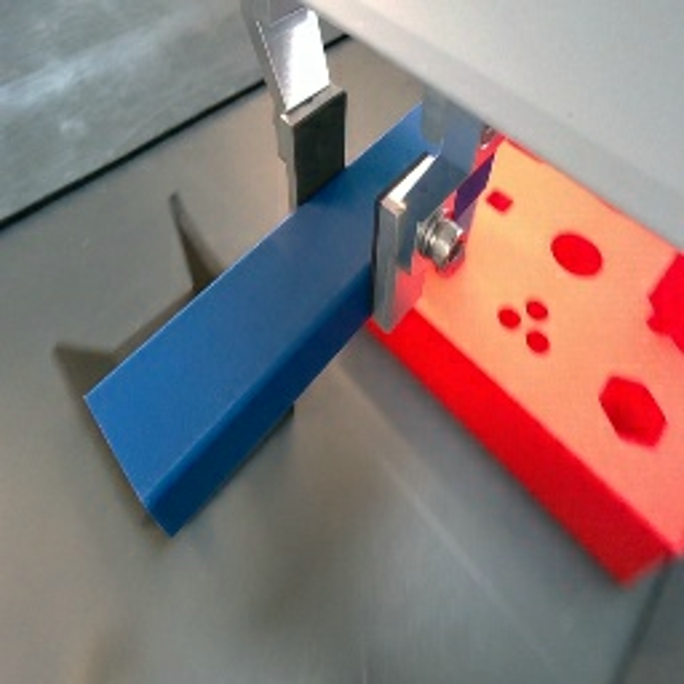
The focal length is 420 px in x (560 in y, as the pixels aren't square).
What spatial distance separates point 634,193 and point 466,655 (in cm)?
22.2

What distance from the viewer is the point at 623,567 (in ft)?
0.758

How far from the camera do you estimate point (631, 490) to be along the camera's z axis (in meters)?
0.214

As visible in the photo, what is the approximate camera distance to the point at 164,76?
1.436ft

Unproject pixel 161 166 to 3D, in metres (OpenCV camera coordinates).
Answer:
(-0.176, -0.133, 0.422)

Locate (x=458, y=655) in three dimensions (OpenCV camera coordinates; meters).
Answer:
(0.067, 0.127, 0.223)

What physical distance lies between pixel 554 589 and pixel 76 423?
316 millimetres

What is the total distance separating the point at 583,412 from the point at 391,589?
13.3cm

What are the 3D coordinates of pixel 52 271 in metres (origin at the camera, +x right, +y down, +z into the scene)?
(-0.241, -0.045, 0.353)

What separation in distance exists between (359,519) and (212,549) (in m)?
0.089

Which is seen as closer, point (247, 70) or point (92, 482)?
point (92, 482)

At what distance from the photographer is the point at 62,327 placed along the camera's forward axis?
1.067 feet

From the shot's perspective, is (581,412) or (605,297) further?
(605,297)

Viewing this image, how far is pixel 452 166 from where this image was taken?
0.122 m

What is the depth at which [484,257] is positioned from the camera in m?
0.292

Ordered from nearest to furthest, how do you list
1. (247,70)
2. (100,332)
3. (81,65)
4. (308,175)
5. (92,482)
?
(308,175) → (92,482) → (100,332) → (81,65) → (247,70)

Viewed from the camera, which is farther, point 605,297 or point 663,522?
point 605,297

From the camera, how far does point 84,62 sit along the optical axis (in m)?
0.404

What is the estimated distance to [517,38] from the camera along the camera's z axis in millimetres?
61

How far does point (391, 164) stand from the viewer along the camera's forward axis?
0.538ft

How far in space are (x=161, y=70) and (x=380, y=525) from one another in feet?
1.341

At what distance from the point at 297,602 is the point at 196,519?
74mm

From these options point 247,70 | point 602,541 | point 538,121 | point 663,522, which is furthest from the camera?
point 247,70
